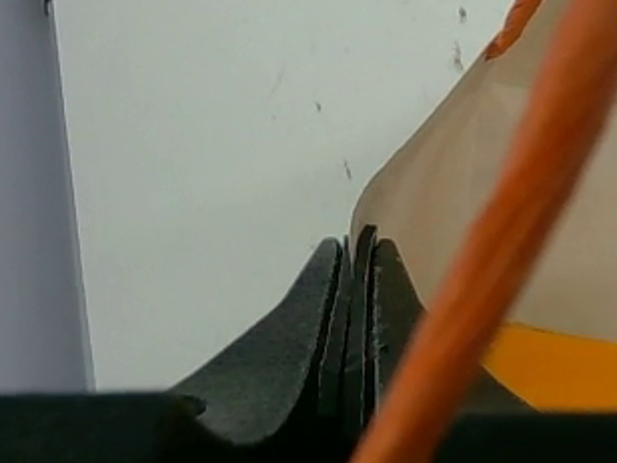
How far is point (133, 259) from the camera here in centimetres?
55.1

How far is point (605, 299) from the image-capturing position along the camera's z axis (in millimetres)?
364

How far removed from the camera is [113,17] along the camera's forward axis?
603 mm

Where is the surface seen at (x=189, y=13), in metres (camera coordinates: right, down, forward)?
(-0.086, -0.158, 0.566)

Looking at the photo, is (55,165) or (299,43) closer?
(299,43)

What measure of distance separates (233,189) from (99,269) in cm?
11.8

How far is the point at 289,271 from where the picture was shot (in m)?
0.49

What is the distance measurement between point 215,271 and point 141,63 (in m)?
0.17

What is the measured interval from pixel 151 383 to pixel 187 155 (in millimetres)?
151

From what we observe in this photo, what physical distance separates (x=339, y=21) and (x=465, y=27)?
0.288 feet

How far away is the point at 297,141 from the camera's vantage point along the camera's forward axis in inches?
19.68

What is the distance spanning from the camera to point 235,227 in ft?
1.68

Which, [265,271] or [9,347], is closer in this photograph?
[265,271]

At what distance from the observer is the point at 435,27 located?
464 millimetres

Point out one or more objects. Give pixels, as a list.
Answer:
- orange string handle (587,59)

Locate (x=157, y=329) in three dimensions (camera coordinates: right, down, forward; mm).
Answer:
(-97, 63, 530)

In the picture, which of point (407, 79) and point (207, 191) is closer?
point (407, 79)

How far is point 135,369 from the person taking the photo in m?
0.53
